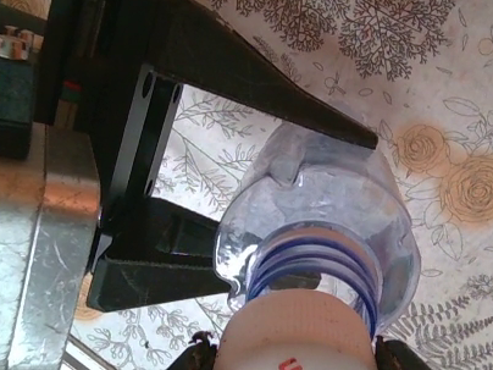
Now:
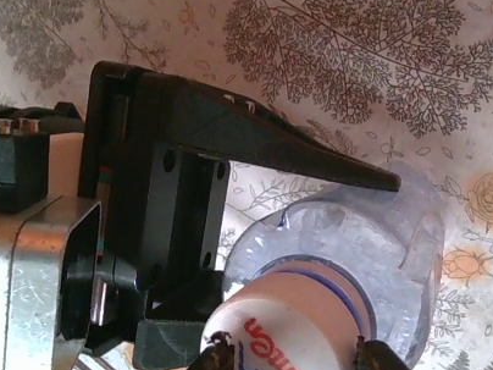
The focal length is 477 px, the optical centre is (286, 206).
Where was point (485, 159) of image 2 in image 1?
[419, 110]
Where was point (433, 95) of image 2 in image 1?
[386, 39]
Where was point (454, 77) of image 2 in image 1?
[409, 24]
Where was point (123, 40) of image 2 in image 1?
out of view
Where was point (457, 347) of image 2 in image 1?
hidden
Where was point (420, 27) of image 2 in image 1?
out of view
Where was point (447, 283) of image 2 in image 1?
hidden
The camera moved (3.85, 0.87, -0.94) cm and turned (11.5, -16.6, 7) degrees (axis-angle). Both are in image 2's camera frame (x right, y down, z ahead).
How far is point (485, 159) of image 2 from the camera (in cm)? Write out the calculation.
Match in image 1: (419, 110)
Lens distortion: small
Without the rotation = (419, 110) rotated by (-11.5, 16.6, -7) degrees = (571, 175)
Shift in x = 571 − 485 = 86 px
Pixels from centre = 571 − 286 = 285 px
Depth = (focal length × move right − pixels from centre × move ahead) / shift = (477 × 3.85 − 285 × (-0.94)) / 86 = (1836.45 − (-267.9)) / 86 = 2104.35 / 86 = 24.5 cm
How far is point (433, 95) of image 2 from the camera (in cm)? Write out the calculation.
Match in image 1: (386, 39)
Lens distortion: small
Without the rotation = (386, 39) rotated by (-11.5, 16.6, -7) degrees = (517, 110)
Shift in x = 517 − 433 = 84 px
Pixels from centre = 517 − 286 = 231 px
Depth = (focal length × move right − pixels from centre × move ahead) / shift = (477 × 3.85 − 231 × (-0.94)) / 84 = (1836.45 − (-217.14)) / 84 = 2053.59 / 84 = 24.4 cm
